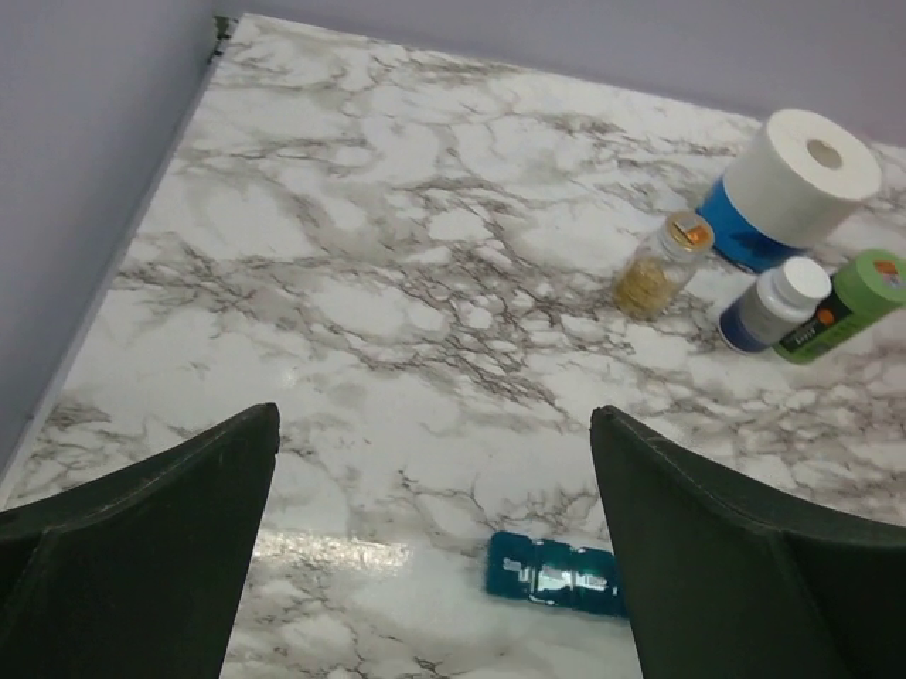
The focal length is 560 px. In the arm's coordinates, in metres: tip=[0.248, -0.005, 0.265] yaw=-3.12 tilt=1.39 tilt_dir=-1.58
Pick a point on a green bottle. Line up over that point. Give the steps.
Green bottle: at (869, 286)
Spot straight below the gripper: (387, 559)
Offset right in the image ≈ 0.339 m
Offset up in the image ≈ 0.181 m
Image right, in the arm's axes = (cos(yaw), sin(yaw)) = (cos(-3.12), sin(-3.12)) = (-1.000, -0.022)
Image up, in the arm's axes = (-sin(yaw), cos(yaw)) = (0.022, -1.000)
Move = offset right × image right + offset up × image up = 0.339 × (-1.000, -0.022) + 0.181 × (0.022, -1.000) = (-0.335, -0.188) m
Target = tip + move = (0.248, -0.005) + (-0.335, -0.188) = (-0.087, -0.193) m
Distance to move = √((-0.335)² + (-0.188)²) = 0.384 m
Already lined up (within 0.02 m)? 0.384 ≥ 0.02, so no
